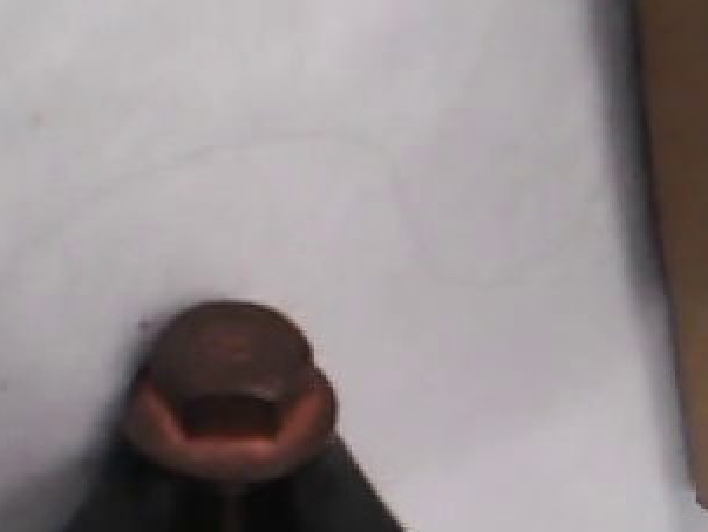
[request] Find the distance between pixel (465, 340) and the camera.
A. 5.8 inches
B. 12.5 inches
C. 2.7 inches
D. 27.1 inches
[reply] A
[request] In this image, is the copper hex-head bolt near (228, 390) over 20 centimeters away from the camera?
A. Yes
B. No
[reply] B
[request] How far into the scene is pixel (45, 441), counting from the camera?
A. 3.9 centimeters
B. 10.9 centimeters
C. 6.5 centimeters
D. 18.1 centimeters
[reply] B
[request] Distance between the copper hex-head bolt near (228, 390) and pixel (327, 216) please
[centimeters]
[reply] 2.7 centimeters
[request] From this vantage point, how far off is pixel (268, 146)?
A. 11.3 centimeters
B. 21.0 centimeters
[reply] A
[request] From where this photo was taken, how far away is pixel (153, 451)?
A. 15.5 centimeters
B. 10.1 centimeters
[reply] B
